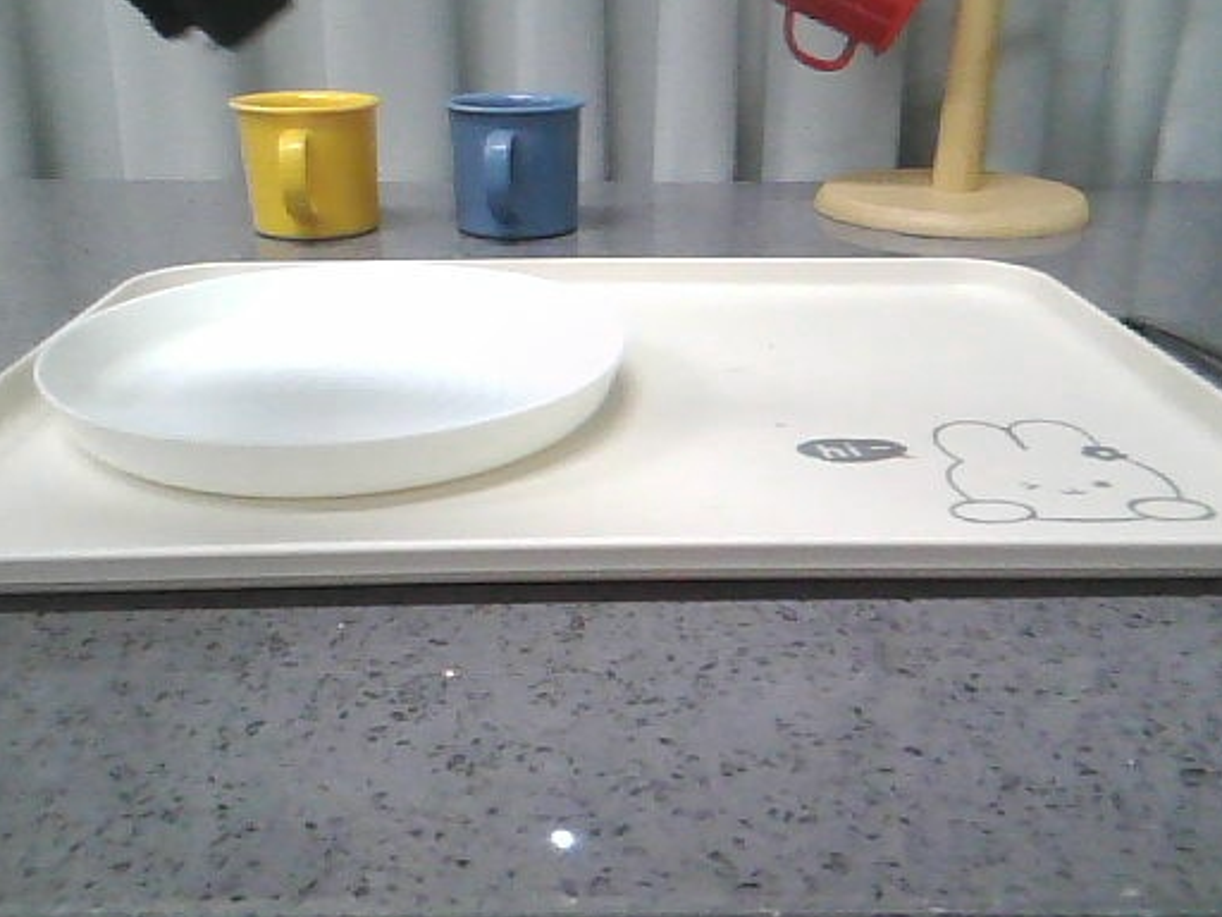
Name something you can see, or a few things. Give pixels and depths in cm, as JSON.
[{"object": "wooden mug tree stand", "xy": [960, 197], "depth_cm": 66.7}]
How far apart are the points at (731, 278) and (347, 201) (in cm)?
22.2
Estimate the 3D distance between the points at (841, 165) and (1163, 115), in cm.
21.7
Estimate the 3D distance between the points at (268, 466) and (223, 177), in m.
0.542
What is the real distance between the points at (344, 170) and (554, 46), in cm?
20.7
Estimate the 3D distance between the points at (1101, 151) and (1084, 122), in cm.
2.8
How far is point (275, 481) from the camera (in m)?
0.303
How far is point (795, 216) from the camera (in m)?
0.792
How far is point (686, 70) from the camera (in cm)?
74.3
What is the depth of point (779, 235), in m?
0.809
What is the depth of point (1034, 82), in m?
0.764
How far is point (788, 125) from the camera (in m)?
0.777
